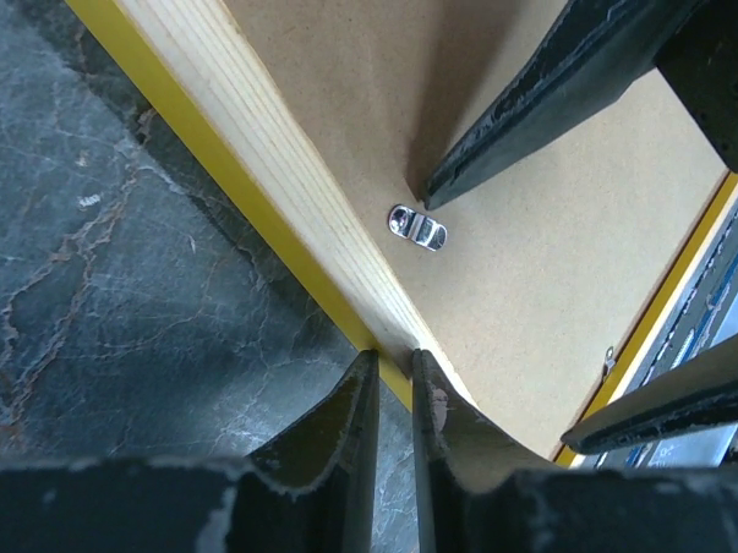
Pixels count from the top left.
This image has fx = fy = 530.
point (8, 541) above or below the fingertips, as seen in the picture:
Below.
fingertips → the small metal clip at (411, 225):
38 millimetres.
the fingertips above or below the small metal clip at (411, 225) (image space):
Below.
